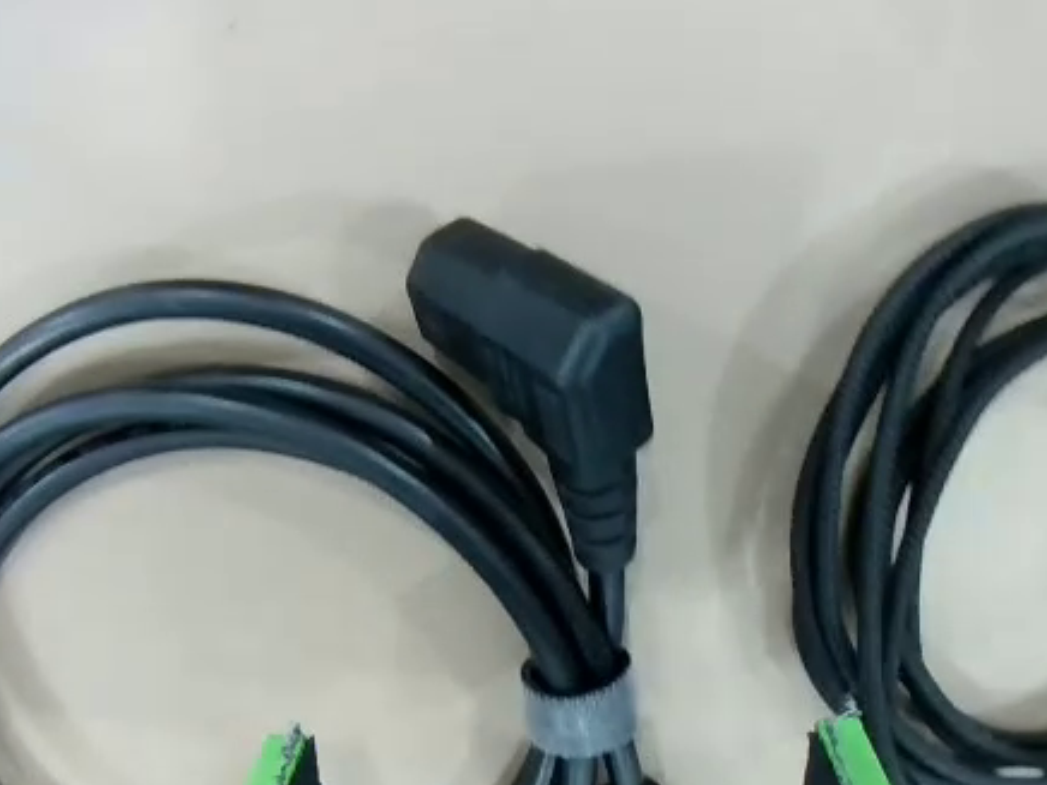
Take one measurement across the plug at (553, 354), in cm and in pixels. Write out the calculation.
True span ~ 4.8 cm
Edges: (460, 219), (636, 474)
Span in pixels = sqrt((636 - 460)**2 + (474 - 219)**2) = 310 px
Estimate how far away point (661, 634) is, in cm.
16.6
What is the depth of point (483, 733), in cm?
16.6
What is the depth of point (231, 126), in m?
0.13
